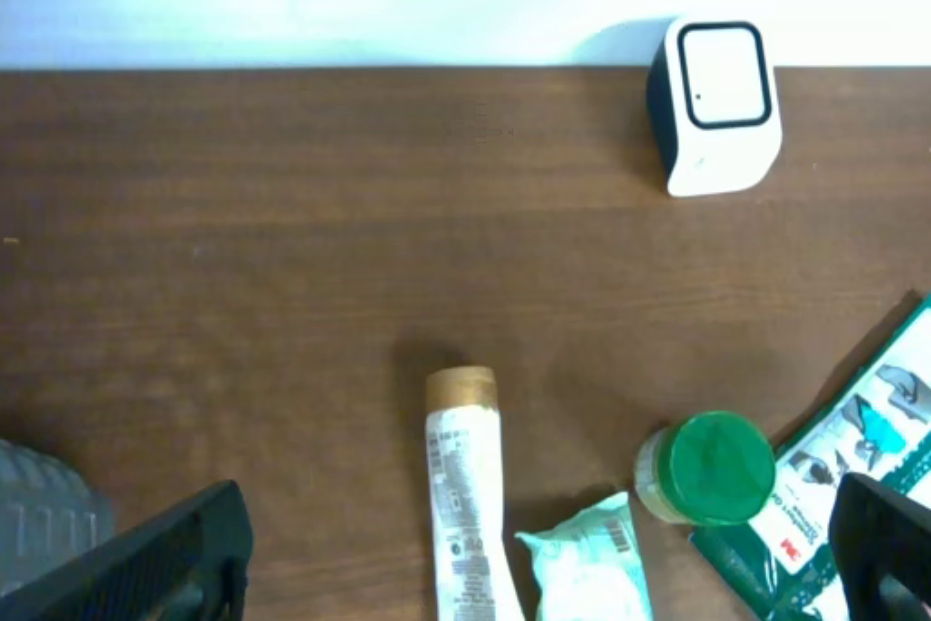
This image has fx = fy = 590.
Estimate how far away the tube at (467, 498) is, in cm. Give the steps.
Physical span ≈ 4.6 cm
Edge pixels: (431, 501), (502, 496)
Span in pixels = √((502 − 431)² + (501 − 496)²) = 71 px
Depth = focal length × physical span ÷ span in pixels = 590 × 4.6 ÷ 71 = 38.2 cm
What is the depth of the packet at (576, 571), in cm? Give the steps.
Physical span ≈ 6.6 cm
Edge pixels: (538, 580), (639, 559)
Span in pixels = √((639 − 538)² + (580 − 559)²) = 103 px
Depth = focal length × physical span ÷ span in pixels = 590 × 6.6 ÷ 103 = 37.8 cm
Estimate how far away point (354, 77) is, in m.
0.513
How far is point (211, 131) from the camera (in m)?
0.478
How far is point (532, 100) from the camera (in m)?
0.529
